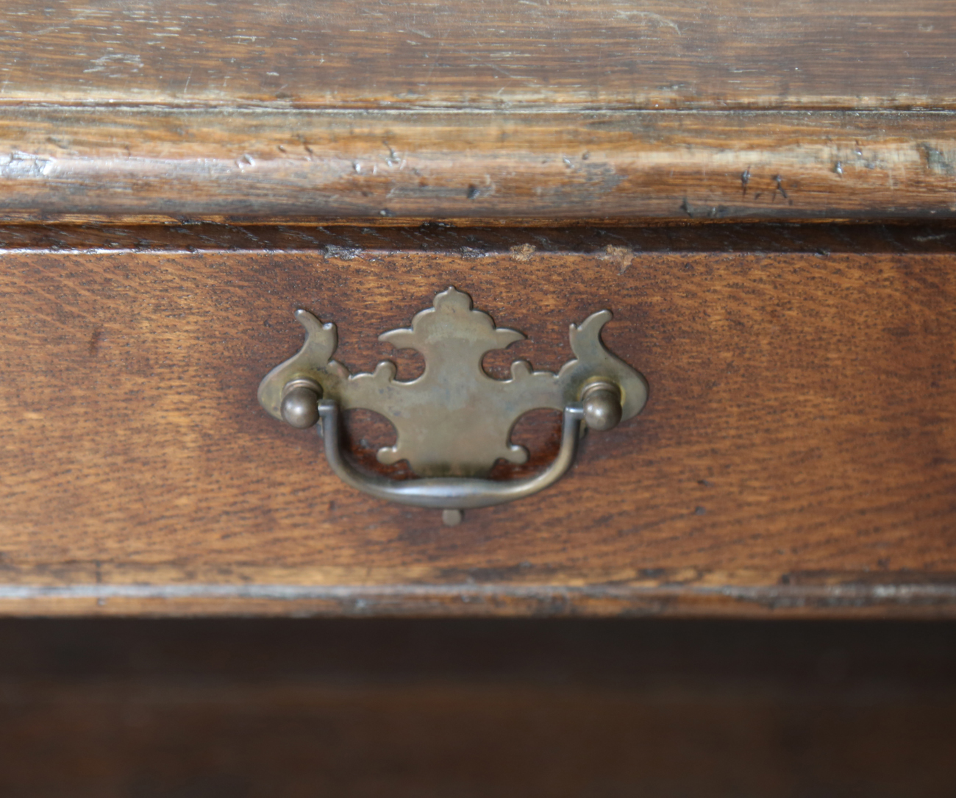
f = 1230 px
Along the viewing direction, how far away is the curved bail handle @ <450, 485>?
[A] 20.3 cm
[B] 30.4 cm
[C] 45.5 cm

[B] 30.4 cm

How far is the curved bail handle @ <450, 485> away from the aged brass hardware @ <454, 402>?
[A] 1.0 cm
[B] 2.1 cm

[B] 2.1 cm

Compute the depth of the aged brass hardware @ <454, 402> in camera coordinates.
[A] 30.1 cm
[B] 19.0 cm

[A] 30.1 cm

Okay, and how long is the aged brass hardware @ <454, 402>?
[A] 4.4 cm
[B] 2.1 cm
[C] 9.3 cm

[C] 9.3 cm

